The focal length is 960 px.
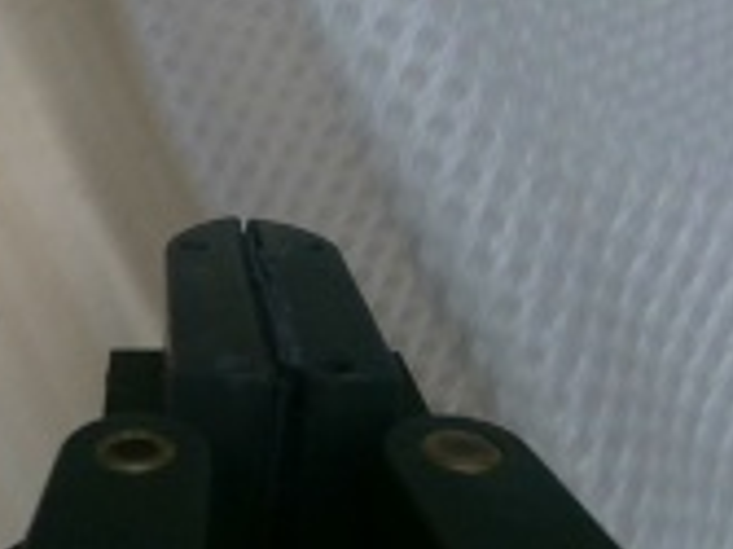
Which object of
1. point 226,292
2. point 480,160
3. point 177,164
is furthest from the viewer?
point 177,164

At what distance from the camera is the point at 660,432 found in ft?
0.34

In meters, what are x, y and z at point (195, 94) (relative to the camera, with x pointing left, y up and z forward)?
(0.024, 0.026, 0.135)

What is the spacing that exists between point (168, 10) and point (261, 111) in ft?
0.07

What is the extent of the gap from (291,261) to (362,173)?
28 mm

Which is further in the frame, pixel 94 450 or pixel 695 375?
pixel 695 375

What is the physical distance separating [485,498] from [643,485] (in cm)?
5.3

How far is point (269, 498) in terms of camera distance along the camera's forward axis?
0.214ft

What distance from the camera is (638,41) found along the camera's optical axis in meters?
0.15

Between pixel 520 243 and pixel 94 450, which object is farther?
pixel 520 243

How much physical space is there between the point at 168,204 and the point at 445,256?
4.9 centimetres

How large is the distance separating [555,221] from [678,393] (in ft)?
0.07

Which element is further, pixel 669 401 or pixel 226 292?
pixel 669 401

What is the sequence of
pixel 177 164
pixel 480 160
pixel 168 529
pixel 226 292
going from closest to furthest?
pixel 168 529, pixel 226 292, pixel 480 160, pixel 177 164

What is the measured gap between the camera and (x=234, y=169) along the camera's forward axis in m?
0.13

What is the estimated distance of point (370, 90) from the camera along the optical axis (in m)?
0.11

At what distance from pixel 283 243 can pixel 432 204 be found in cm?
2.3

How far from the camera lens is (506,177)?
10.4cm

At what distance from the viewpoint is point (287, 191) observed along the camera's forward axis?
0.394 feet

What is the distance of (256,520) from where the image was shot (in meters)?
0.07

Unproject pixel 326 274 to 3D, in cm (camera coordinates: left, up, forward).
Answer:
(0.3, 0.0, 7.9)

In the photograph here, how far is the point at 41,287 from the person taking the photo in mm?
128

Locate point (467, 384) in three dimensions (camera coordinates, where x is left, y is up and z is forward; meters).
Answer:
(-0.010, -0.011, 0.103)
